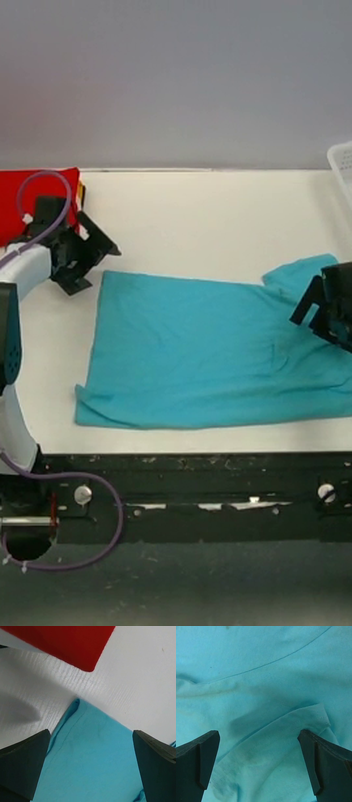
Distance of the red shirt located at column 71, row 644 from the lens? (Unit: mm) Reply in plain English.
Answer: I'd say 71 millimetres.
